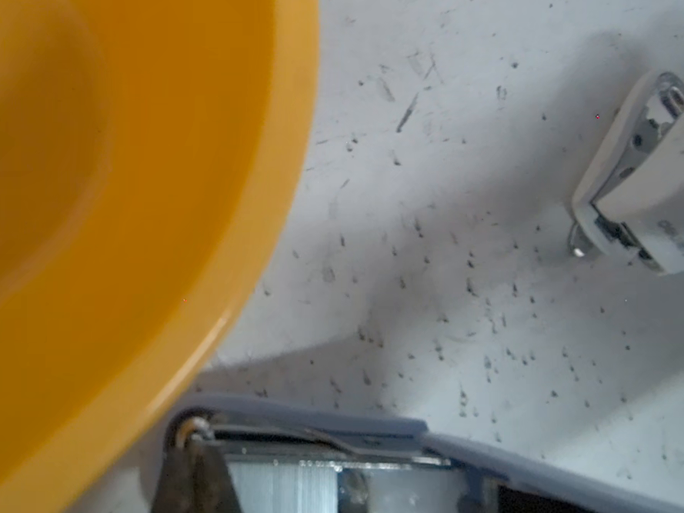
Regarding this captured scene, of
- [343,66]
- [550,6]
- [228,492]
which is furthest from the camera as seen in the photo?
[550,6]

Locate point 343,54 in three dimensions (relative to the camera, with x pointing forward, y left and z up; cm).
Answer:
(13.4, 0.0, 4.8)

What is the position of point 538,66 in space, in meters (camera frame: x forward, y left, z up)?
(0.166, -0.054, 0.052)

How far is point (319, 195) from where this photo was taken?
131 millimetres

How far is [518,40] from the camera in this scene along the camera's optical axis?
0.16 meters

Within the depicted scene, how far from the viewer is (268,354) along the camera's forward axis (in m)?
0.12

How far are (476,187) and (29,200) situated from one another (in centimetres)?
11.5

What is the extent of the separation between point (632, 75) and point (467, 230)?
7.7 centimetres

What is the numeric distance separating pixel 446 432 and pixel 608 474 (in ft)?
0.18

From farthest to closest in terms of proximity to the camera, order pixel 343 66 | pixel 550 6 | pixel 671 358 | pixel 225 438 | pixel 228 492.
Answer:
pixel 671 358, pixel 550 6, pixel 343 66, pixel 225 438, pixel 228 492

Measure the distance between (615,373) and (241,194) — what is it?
156 millimetres

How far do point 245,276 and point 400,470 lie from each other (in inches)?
2.95

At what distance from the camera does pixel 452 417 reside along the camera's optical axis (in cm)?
15.2

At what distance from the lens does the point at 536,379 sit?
6.53 inches

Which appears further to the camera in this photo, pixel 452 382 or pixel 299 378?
pixel 452 382

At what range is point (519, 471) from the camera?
0.12m

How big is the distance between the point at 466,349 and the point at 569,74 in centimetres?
8.2

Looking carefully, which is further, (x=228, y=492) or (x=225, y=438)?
(x=225, y=438)

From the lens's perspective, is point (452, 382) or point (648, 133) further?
point (648, 133)

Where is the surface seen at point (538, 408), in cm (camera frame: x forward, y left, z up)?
(16.6, -4.8, -3.6)

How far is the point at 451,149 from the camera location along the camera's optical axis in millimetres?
151

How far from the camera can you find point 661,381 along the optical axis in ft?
0.62

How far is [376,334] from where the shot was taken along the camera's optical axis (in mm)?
140
